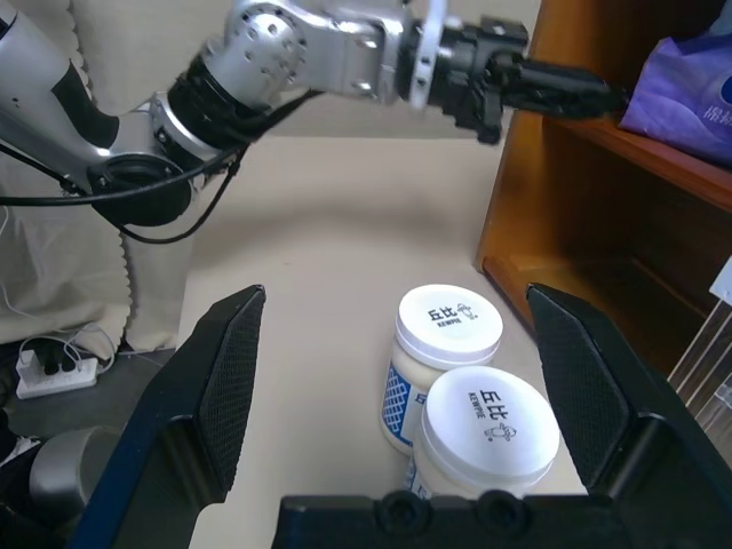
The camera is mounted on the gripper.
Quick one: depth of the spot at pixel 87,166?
approximately 29.2 cm

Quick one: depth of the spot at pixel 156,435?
approximately 6.4 cm

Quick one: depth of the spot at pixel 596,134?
approximately 29.2 cm

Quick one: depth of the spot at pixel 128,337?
approximately 110.7 cm

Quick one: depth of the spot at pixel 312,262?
approximately 42.6 cm

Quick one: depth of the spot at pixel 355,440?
approximately 27.7 cm

